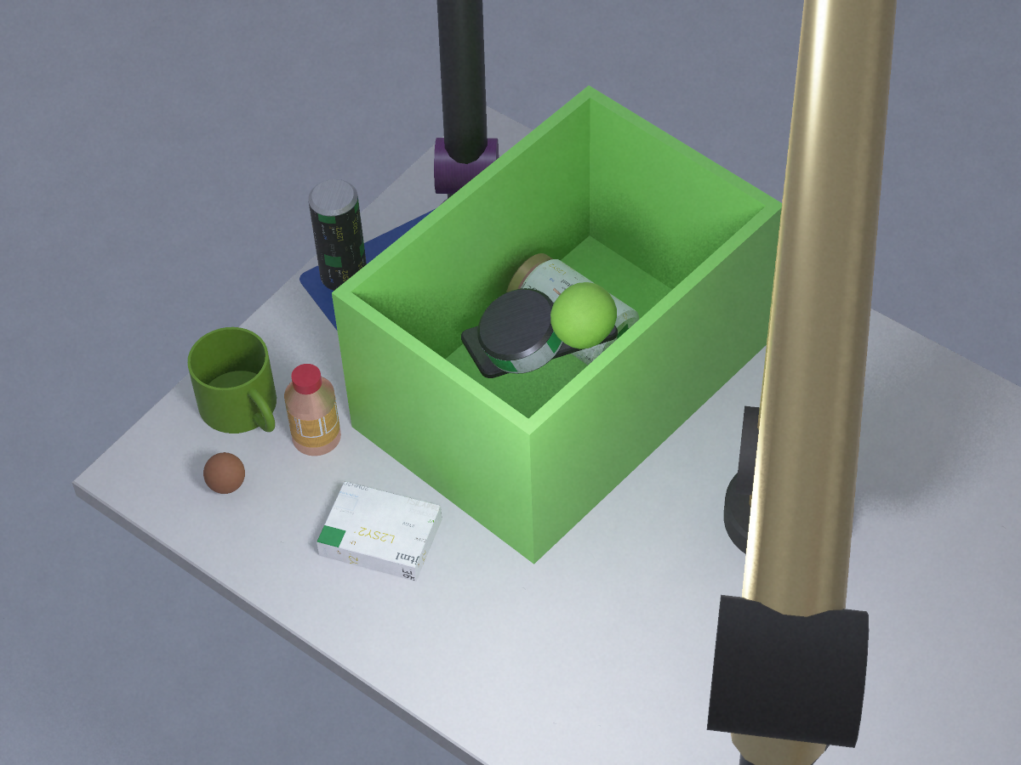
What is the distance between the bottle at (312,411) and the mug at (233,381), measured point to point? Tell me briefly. The distance is about 0.15 m.
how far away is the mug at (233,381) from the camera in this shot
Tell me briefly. I'd say 2.22 m.
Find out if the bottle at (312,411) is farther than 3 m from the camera No.
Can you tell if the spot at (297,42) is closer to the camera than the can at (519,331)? No.
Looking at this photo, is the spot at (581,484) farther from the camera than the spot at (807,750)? Yes.
